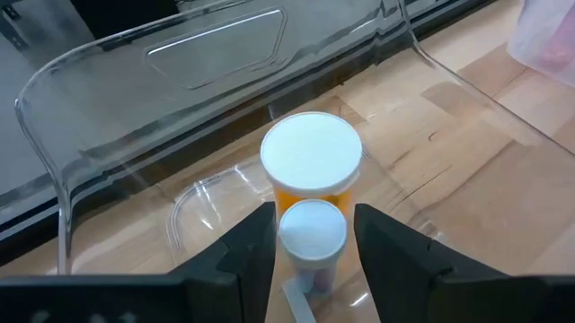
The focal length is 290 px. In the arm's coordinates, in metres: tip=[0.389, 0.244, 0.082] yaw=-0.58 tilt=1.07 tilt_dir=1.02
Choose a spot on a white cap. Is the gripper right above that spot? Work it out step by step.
White cap: pixel (312, 160)
Going straight down, the gripper lands at: (316, 214)
Offset right in the picture ≈ 0.000 m
Offset up in the picture ≈ 0.025 m
Picture right, in the arm's axes = (cos(yaw), sin(yaw)) = (cos(-0.58), sin(-0.58)) = (0.836, -0.548)
Picture up, in the arm's axes = (-sin(yaw), cos(yaw)) = (0.548, 0.836)
Move = offset right * picture right + offset up * picture up = 0.000 * (0.836, -0.548) + 0.025 * (0.548, 0.836) = (0.014, 0.021) m
Target = tip + move = (0.389, 0.244) + (0.014, 0.021) = (0.403, 0.265) m
Length of the move = sqrt(0.014^2 + 0.021^2) = 0.025 m
Lined up (within 0.02 m)? 0.025 >= 0.02, so no
